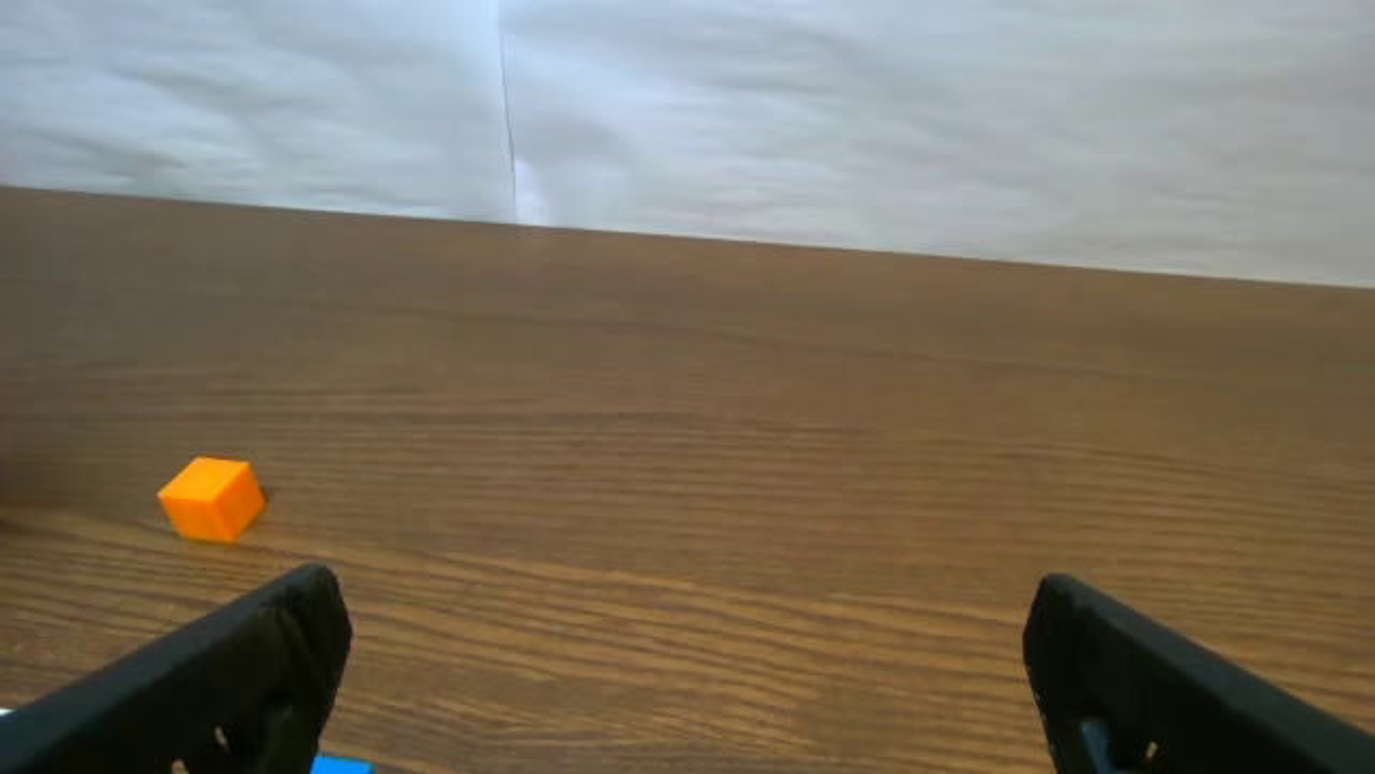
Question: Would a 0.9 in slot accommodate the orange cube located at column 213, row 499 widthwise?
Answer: nope

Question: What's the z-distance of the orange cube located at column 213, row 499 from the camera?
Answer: 12.2 in

